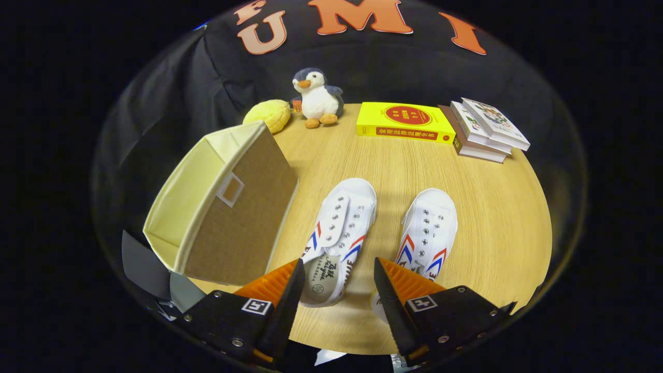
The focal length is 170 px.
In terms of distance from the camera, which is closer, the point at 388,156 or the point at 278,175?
the point at 278,175

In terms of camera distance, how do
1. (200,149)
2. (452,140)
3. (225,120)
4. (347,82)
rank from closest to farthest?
(200,149) < (452,140) < (347,82) < (225,120)

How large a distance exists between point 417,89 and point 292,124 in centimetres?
53.6

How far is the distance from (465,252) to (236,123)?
1.22 metres

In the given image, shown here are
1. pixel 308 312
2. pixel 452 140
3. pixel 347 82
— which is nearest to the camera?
pixel 308 312

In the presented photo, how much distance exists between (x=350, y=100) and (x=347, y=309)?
2.785 ft

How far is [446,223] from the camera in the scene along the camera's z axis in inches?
8.06

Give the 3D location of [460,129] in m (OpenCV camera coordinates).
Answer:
(0.343, -0.201, 0.343)

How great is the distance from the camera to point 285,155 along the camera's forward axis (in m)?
0.44

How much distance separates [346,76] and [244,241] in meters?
0.77

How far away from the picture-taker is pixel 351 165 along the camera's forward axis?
37.6 cm

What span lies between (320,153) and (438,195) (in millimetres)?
297

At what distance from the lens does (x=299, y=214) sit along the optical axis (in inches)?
12.63

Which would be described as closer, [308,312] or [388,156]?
[308,312]

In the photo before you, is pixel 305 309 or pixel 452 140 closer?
pixel 305 309

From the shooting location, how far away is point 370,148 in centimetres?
39.7

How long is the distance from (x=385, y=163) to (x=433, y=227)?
20.4 cm

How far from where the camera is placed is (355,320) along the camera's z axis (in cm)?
18.7

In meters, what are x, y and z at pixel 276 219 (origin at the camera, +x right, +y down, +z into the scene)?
(-0.107, 0.054, 0.292)

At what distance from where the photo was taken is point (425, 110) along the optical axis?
0.42 metres

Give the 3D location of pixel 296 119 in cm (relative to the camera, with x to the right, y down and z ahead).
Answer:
(-14.5, -31.2, 55.8)

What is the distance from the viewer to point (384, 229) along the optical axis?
0.27 metres

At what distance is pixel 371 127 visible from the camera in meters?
0.40
